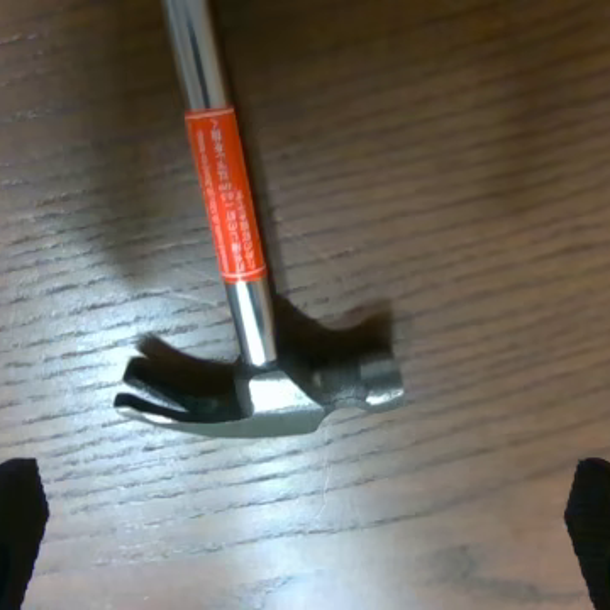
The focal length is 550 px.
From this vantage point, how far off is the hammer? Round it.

Roughly 13 centimetres.

